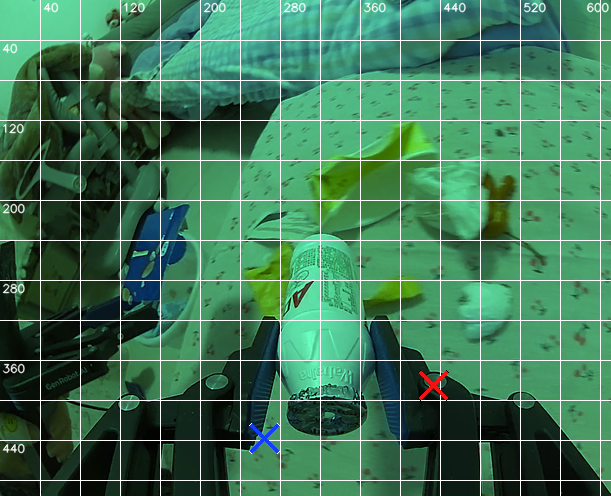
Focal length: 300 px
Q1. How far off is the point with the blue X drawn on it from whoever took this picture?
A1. ~8.8 inches

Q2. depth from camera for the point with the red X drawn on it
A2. ~2.7 inches

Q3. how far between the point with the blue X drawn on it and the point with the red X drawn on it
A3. ~8.3 inches

